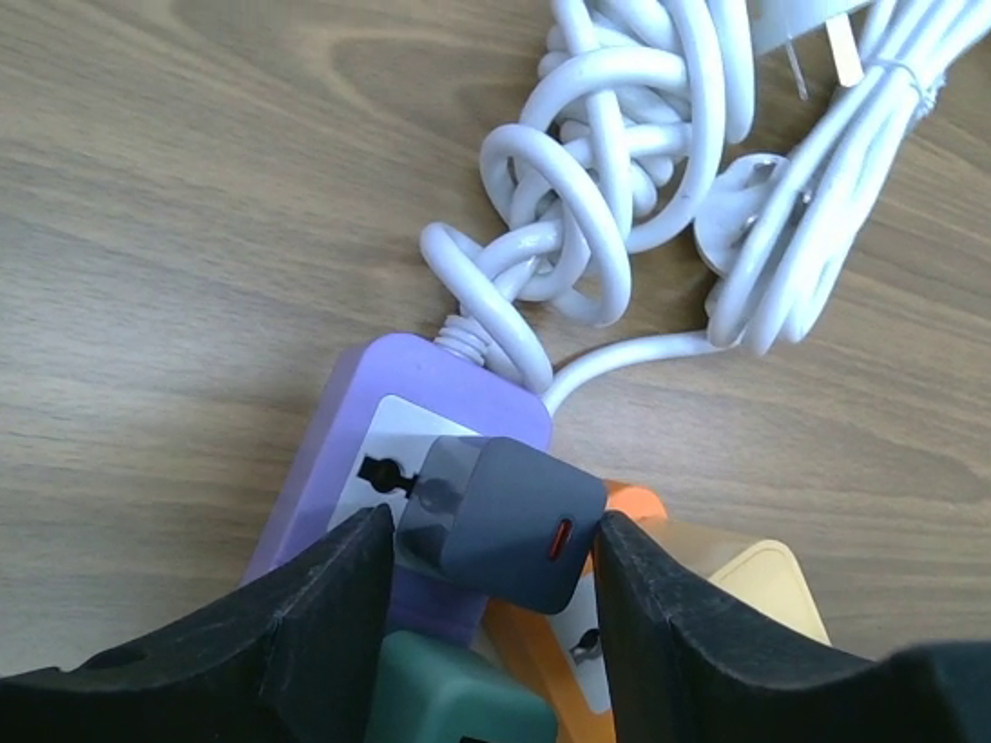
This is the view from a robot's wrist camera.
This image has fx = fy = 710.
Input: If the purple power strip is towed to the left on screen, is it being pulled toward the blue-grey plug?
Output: No.
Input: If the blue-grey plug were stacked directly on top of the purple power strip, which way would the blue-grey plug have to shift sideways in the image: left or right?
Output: Left.
